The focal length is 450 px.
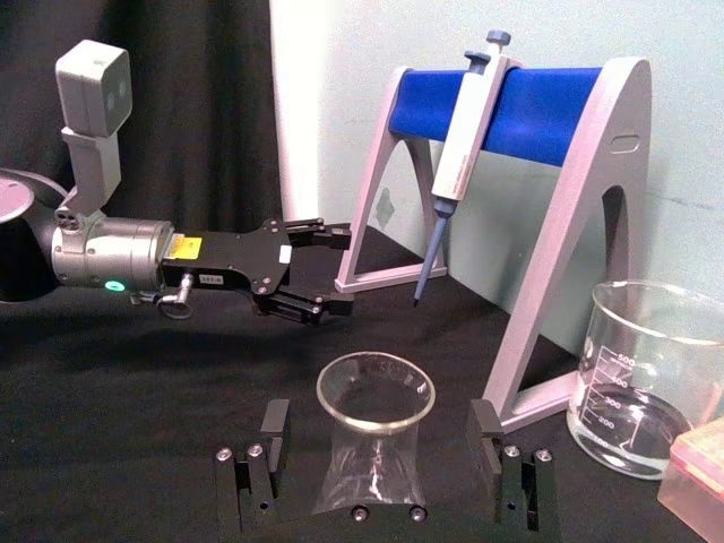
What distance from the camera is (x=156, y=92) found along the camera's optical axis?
2.877ft

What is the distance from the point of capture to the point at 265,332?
0.485 m

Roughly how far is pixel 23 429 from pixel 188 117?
0.720 m

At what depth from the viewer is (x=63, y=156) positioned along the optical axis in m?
0.821

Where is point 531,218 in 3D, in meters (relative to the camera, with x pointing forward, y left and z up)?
(0.494, -0.191, 0.059)

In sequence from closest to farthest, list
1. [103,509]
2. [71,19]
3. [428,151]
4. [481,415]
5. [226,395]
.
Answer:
[481,415] → [103,509] → [226,395] → [428,151] → [71,19]

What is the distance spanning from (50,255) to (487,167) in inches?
18.02

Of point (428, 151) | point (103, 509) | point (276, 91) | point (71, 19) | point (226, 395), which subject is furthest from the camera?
point (276, 91)

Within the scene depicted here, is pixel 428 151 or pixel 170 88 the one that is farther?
pixel 170 88

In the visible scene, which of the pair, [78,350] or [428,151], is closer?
[78,350]

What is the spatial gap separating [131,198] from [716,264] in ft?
3.157

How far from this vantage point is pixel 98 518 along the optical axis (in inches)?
10.85

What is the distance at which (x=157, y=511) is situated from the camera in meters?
0.281

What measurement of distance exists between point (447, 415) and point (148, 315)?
0.354 m

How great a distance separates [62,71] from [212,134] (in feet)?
2.433

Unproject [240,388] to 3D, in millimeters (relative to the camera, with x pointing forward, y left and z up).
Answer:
(397, 106, -105)

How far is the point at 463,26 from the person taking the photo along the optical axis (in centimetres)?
54.0

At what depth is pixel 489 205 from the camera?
21.76 inches

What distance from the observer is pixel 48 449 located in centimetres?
32.6

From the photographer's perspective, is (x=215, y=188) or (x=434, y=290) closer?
(x=434, y=290)

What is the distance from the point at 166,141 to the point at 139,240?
674 millimetres

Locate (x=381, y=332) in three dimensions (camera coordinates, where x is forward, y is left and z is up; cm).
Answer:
(49.4, -2.5, -6.7)

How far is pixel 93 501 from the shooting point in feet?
0.940
